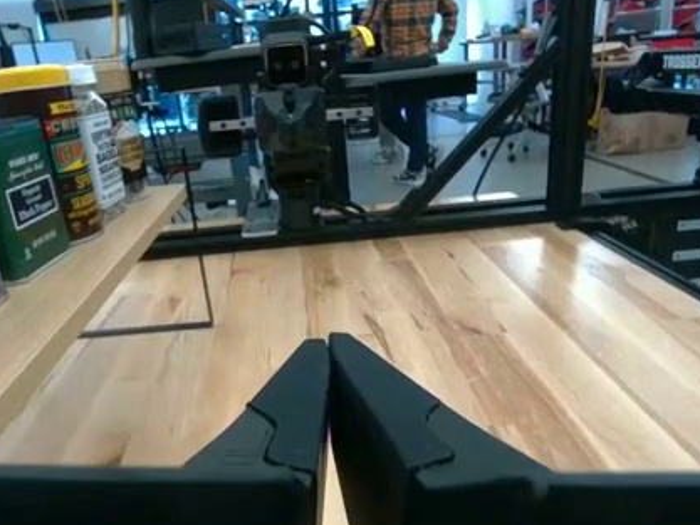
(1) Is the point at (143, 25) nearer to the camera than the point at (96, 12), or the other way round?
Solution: The point at (143, 25)
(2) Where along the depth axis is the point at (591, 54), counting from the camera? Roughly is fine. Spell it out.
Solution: Seven hundred sixty-five millimetres
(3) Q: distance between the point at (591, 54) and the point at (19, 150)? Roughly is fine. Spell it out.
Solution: Seven hundred thirty-one millimetres
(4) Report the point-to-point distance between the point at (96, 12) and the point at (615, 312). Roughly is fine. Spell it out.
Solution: Five thousand thirty-five millimetres
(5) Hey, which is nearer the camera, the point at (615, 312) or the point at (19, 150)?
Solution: The point at (19, 150)
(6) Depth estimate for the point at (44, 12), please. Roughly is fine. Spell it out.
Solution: Four thousand three hundred six millimetres
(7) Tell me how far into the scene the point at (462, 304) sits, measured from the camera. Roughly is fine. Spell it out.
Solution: Five hundred thirty-seven millimetres
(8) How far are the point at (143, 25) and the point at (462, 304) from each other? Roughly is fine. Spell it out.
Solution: One thousand sixty-eight millimetres
